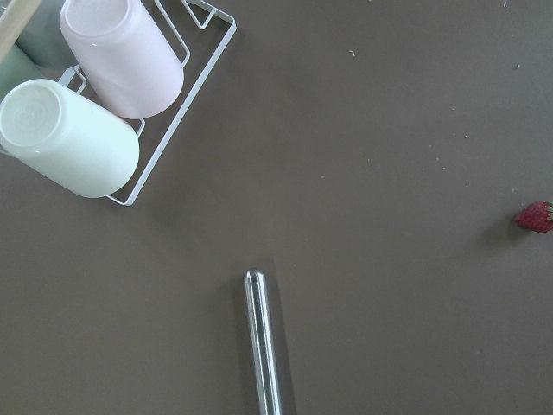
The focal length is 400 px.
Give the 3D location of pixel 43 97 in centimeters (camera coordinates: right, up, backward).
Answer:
(-15.6, 7.5, -26.8)

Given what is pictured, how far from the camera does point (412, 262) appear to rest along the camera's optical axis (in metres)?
0.411

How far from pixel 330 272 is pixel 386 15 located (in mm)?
284

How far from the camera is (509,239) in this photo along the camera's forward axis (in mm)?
411

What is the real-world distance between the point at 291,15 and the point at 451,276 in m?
0.325

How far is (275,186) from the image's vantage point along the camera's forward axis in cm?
42.2

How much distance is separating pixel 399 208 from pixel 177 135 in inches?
9.72

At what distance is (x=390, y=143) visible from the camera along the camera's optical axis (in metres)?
0.424

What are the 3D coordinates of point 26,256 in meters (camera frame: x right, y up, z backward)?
(-0.264, -0.049, -0.422)

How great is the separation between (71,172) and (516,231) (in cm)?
41.6

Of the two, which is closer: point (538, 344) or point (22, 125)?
point (22, 125)

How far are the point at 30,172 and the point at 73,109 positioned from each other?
0.667 feet

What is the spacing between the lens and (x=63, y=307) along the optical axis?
416 millimetres

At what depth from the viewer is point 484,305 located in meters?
0.405

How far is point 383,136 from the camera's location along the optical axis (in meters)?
0.424

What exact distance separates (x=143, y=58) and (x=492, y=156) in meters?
0.351

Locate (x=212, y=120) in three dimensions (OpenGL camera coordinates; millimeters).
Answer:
(-69, 96, -431)

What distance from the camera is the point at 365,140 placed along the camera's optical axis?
1.393 feet

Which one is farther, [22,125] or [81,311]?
[81,311]

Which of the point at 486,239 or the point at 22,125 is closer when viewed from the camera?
the point at 22,125

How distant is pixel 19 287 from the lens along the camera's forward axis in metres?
0.419
